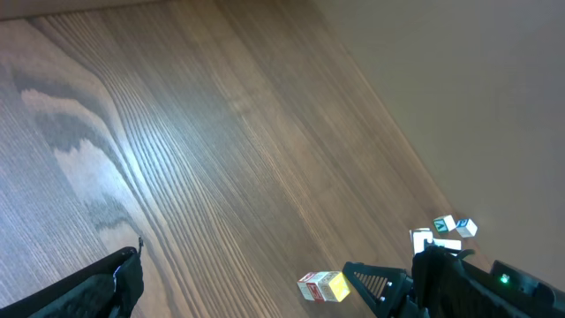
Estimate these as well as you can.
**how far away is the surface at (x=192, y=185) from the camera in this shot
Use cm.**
44.1 centimeters, roughly.

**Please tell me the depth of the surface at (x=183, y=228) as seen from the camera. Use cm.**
That's 41.4 centimeters.

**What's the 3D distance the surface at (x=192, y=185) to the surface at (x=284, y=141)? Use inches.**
7.5 inches or so.

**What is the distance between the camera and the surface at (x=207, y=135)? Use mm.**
The camera is 480 millimeters from the surface at (x=207, y=135).

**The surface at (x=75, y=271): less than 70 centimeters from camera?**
Yes

